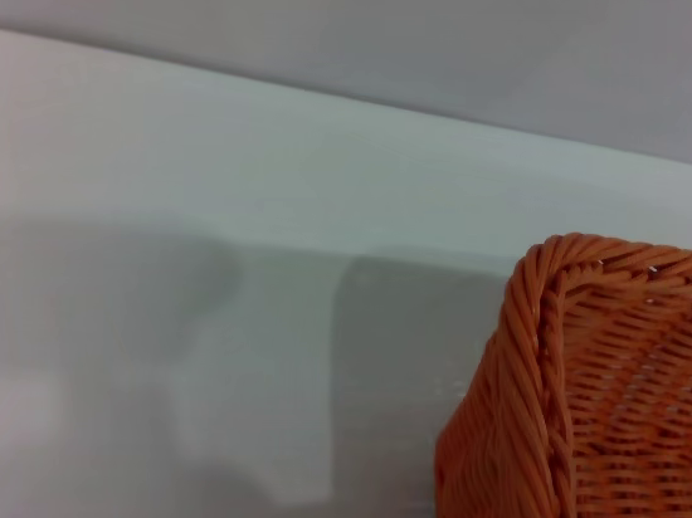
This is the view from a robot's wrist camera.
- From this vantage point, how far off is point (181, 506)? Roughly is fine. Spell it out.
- two hundred fifty-eight millimetres
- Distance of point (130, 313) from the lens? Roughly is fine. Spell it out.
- two hundred eighty-one millimetres
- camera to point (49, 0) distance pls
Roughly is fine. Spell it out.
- three hundred nine millimetres
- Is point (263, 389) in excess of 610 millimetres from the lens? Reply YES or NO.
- NO
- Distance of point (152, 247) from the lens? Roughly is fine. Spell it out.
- two hundred ninety-six millimetres
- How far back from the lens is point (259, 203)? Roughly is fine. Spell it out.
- three hundred twenty-four millimetres
